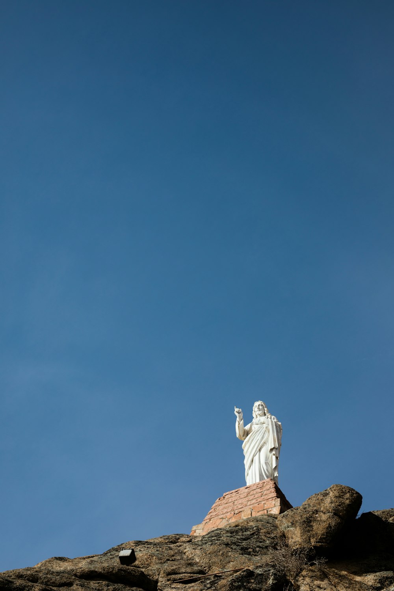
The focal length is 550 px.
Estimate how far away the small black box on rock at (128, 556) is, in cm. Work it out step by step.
Endpoints: (118, 557), (136, 557)
True span ≈ 31.2 cm
Span in the image = 136 - 118 = 18 px
Depth = focal length · true span / span in the image = 550 · 31.2 / 18 = 953.3 cm
